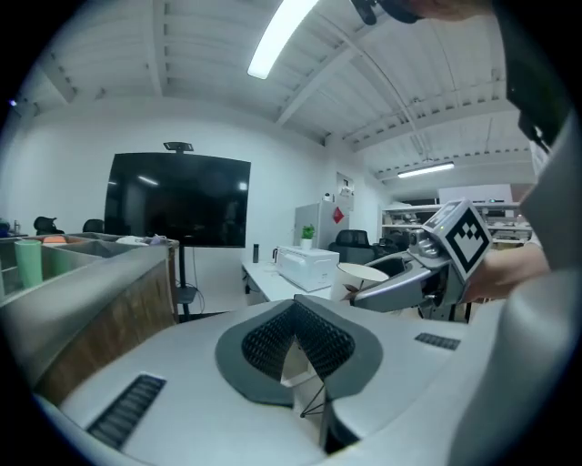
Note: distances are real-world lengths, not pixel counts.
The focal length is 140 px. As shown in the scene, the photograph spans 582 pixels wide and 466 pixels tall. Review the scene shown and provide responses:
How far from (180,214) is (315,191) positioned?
5.852 feet

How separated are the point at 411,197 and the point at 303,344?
5.193 meters

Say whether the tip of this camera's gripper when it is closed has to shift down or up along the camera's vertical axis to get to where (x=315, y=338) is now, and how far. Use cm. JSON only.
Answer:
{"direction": "down", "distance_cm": 1.9}

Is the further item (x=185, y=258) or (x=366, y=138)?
(x=366, y=138)

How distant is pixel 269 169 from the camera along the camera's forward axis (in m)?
1.702

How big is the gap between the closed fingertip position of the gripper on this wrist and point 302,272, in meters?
0.813

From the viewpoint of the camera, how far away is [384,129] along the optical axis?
1.737 meters

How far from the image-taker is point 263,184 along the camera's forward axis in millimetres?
1670

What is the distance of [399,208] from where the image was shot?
2.863 metres

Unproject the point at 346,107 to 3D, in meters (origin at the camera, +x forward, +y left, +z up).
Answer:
(1.483, -0.748, 1.739)

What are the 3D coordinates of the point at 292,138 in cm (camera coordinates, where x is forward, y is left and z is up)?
(186.0, 0.9, 139.9)

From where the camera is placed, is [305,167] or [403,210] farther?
[403,210]

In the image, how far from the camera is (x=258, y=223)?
1.656m

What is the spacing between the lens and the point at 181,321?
3.516 ft

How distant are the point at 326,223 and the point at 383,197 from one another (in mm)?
3052

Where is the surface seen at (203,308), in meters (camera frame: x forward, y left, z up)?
(1.290, 1.027, -0.886)

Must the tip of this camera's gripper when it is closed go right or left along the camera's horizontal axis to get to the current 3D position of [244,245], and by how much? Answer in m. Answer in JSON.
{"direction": "left", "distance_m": 0.393}

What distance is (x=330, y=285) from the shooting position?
3.152 ft

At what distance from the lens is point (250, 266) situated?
1381 millimetres

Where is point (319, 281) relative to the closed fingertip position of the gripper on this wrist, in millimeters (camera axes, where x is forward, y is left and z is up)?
(785, -173, -293)

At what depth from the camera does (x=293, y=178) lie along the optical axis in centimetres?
188.8

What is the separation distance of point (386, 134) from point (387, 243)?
1.916 metres

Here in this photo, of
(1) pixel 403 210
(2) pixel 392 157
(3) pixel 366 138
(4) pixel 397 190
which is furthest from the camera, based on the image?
(4) pixel 397 190

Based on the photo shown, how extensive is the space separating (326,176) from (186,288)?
2335mm

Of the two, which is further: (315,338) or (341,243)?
(341,243)

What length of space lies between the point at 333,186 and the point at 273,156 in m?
0.998

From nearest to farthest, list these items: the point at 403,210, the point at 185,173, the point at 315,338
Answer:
the point at 315,338 → the point at 185,173 → the point at 403,210
